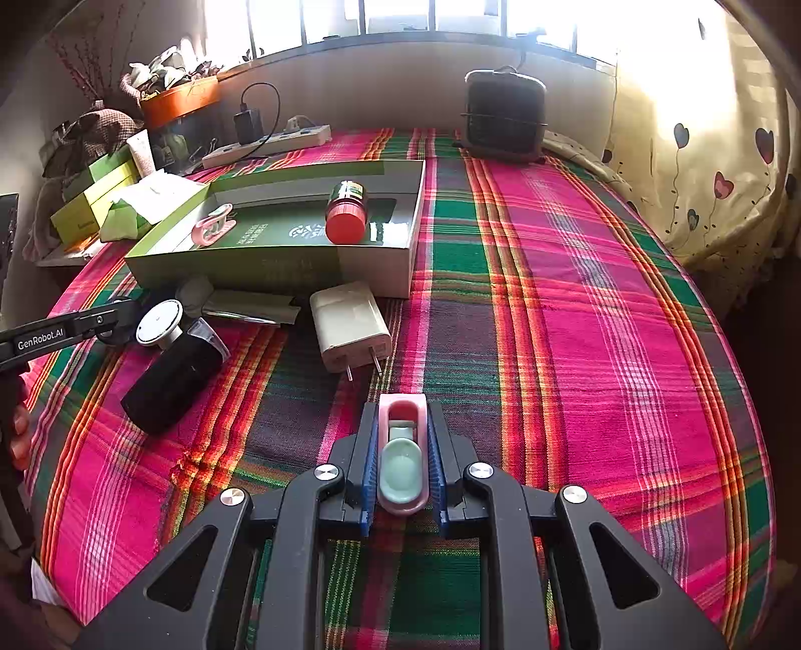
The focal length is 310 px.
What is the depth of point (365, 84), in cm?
47.1
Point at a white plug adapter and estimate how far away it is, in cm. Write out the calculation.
Location: (349, 323)
Opposite edges: (317, 335), (382, 317)
Size in the image = sqrt((382 - 317)^2 + (335 - 317)^2) = 67 px
Real size: about 3.2 cm
Depth = focal length * real size / size in the image = 310 * 3.2 / 67 = 14.8 cm
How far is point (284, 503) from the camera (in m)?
0.062
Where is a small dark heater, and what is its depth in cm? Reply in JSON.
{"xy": [503, 118], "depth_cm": 31.4}
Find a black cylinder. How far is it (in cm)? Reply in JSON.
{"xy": [173, 383], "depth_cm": 12.1}
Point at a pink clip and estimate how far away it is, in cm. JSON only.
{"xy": [402, 453], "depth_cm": 9.9}
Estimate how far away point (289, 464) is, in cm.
11.7
